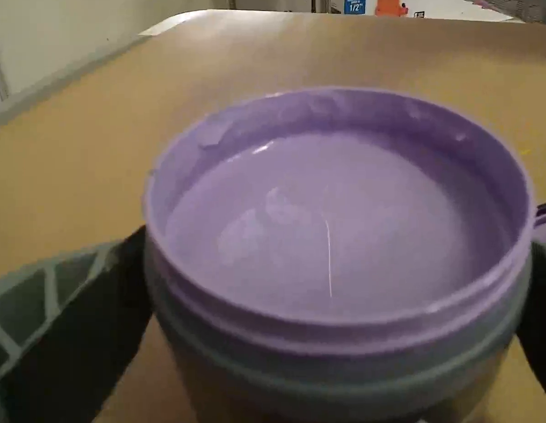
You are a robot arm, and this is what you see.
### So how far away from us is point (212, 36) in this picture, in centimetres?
38.7 cm.

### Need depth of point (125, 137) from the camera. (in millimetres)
247 mm.

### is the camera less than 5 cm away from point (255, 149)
No.

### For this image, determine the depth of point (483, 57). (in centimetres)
31.8 cm.

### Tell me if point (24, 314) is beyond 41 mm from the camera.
Yes.

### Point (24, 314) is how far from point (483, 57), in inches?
13.6 in.

